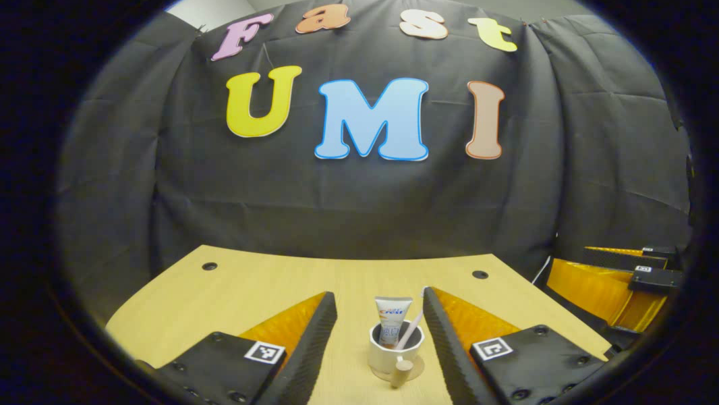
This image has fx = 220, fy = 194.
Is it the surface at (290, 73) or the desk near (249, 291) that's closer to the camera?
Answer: Of the two, the surface at (290, 73) and the desk near (249, 291), the one nearest the camera is the desk near (249, 291).
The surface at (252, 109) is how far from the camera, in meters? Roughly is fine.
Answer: Measured from the camera, the surface at (252, 109) is 0.69 meters away.
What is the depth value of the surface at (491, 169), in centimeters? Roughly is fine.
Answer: The depth of the surface at (491, 169) is 67 centimeters.
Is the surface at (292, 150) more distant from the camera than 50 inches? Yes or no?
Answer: No.
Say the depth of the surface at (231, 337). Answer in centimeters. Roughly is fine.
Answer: Looking through the camera, the surface at (231, 337) is about 7 centimeters away.
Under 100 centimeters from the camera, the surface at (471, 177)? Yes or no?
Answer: Yes.
